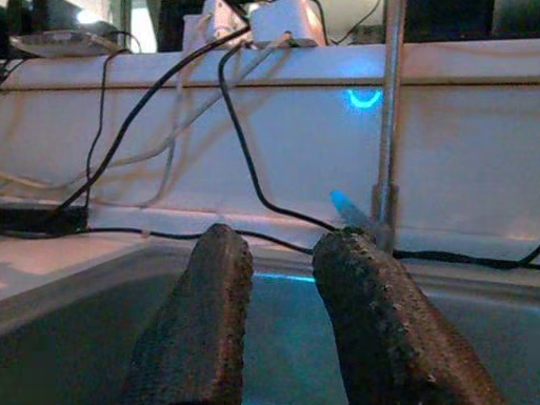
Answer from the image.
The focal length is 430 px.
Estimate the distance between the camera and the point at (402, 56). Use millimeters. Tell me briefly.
About 418 mm.
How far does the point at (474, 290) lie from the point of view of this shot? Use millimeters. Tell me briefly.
Approximately 392 mm.
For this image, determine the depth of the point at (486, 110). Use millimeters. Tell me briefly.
Maybe 451 mm.
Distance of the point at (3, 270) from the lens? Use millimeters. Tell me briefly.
About 399 mm.
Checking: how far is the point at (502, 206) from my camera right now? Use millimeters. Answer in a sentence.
It's 458 mm away.
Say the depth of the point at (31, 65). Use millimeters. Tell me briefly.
Somewhere near 578 mm.
